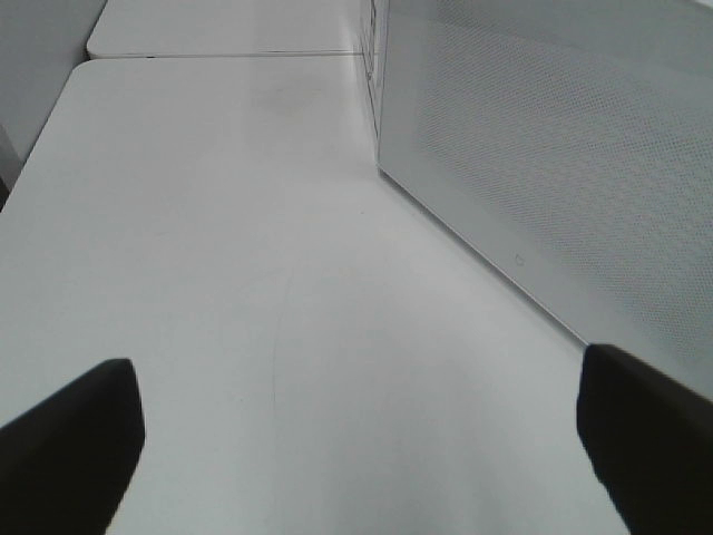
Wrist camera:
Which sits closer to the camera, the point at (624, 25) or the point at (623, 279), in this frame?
The point at (624, 25) is in front.

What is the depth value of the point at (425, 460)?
About 358 mm from the camera.

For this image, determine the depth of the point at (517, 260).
Looks like 433 mm.

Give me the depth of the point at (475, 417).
The point at (475, 417) sits about 378 mm away.

